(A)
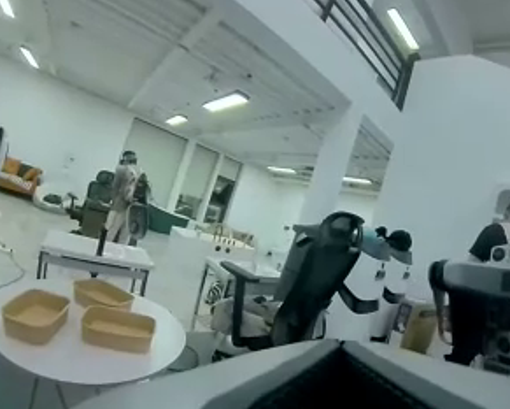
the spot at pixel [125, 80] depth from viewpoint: 477 centimetres
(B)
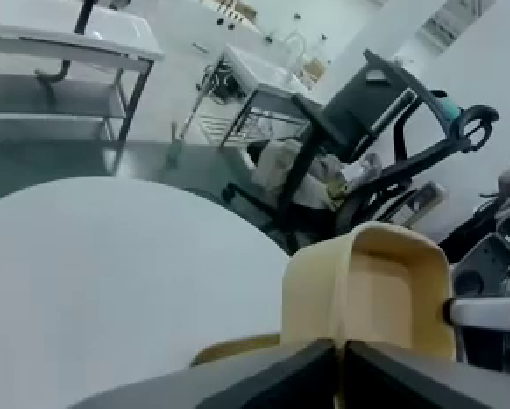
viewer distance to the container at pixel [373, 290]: 16 centimetres
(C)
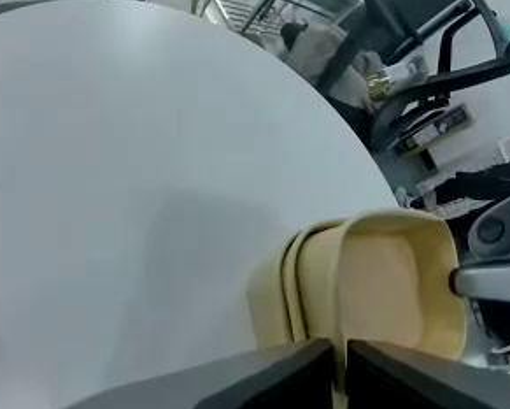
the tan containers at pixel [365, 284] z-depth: 16 centimetres
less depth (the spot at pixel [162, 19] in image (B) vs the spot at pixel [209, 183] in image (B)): The spot at pixel [209, 183] in image (B)
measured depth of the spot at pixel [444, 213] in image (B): 202 centimetres
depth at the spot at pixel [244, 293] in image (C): 18 centimetres
